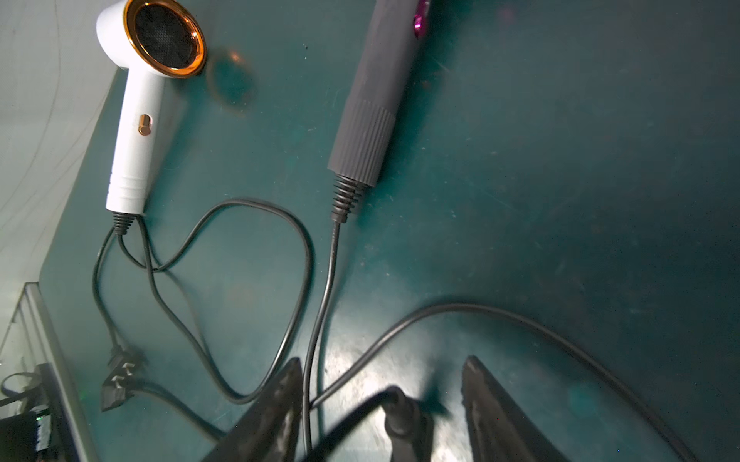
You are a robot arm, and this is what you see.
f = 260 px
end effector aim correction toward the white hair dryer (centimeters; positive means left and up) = +26.0, +13.5
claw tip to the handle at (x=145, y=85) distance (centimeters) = 41.0
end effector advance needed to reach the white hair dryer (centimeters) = 28.3
